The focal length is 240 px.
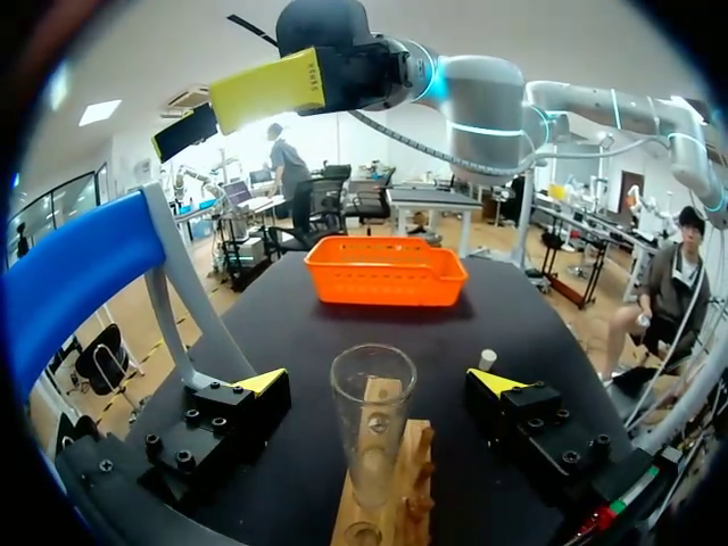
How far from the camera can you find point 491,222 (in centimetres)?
429.4

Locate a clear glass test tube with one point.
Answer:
[372, 437]

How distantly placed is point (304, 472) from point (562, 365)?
0.393m

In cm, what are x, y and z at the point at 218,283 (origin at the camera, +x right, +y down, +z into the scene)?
(-165.3, -1.2, 216.6)

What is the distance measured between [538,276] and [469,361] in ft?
7.370

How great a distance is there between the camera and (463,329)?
388 millimetres

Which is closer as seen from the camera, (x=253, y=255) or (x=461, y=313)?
(x=461, y=313)

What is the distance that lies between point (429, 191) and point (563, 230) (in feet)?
10.847

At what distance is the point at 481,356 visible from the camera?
0.299 meters

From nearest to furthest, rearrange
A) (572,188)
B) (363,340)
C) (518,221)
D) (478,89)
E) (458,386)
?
(478,89)
(458,386)
(363,340)
(572,188)
(518,221)

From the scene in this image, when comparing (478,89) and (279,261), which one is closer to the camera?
(478,89)

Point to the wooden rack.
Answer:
(390, 504)

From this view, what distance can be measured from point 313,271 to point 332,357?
16.1cm

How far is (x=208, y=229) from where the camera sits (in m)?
3.830

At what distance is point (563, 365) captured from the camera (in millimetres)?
287

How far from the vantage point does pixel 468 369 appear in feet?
1.020

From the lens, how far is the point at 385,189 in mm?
2342

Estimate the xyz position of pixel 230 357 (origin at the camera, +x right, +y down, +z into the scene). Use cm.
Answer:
(-14.3, 7.1, 19.9)

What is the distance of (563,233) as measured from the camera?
10.983 feet
